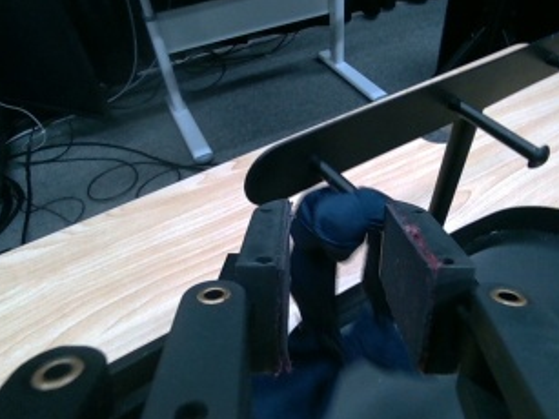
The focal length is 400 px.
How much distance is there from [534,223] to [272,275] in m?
0.32

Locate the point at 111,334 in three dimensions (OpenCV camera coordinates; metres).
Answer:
(-0.128, 0.095, 0.307)

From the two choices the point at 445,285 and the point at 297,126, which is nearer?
the point at 445,285

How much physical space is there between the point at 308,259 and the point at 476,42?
56.63 inches

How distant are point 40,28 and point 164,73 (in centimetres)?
40.4

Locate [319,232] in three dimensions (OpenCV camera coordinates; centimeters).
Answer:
(1.0, 0.5, 9.3)

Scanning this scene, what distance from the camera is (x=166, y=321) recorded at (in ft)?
1.01

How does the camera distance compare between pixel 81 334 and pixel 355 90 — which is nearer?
pixel 81 334

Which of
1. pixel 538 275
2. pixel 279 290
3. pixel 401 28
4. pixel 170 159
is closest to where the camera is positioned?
pixel 279 290

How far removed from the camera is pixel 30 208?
1351 millimetres

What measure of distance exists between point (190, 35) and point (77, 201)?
0.72 metres

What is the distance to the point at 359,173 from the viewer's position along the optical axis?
0.40 m

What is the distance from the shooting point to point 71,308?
326 mm

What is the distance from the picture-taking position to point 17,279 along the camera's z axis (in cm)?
35.1

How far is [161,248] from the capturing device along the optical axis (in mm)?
359

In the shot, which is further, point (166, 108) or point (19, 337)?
point (166, 108)

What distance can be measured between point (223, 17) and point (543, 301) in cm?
149.8

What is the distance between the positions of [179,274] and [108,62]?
1.71 metres

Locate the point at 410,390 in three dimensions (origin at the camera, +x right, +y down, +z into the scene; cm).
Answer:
(8.6, 11.9, 25.3)

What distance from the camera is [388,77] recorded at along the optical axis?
1777 mm

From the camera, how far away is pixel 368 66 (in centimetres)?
185.7

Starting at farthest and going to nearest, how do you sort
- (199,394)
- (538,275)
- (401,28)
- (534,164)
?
(401,28) → (538,275) → (534,164) → (199,394)

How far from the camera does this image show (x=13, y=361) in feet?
0.98
